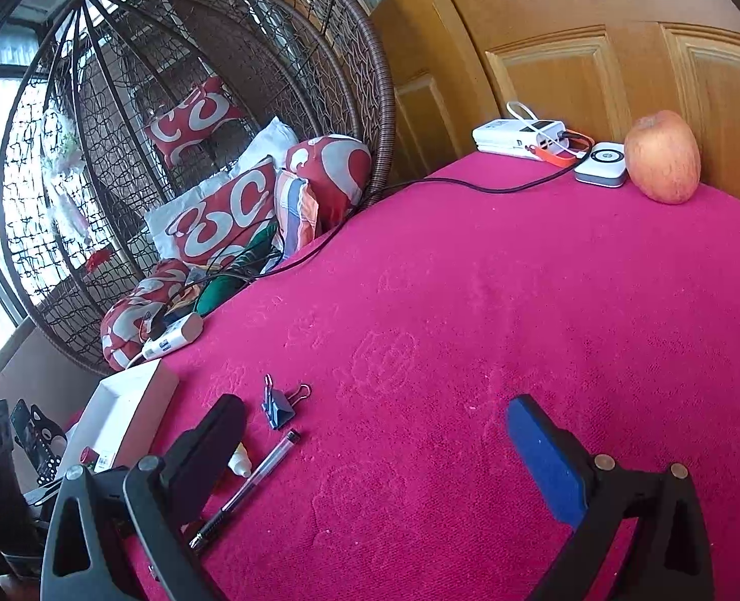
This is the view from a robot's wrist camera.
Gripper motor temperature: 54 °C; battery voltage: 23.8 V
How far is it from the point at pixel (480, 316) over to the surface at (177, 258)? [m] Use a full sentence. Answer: As the crow flies, the point at pixel (480, 316) to the surface at (177, 258) is 0.876 meters.
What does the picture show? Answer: A gripper's two jaws reach over a bright pink cloth-covered surface holding a pen, a binder clip, a white box, a round fruit and some white devices, with a wicker chair full of cushions behind.
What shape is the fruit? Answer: Roughly round
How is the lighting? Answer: Daylight, brightest at the left
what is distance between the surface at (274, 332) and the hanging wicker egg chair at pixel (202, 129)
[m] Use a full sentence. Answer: The 3D distance between the surface at (274, 332) and the hanging wicker egg chair at pixel (202, 129) comes to 0.841 meters.
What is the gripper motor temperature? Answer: 54 °C
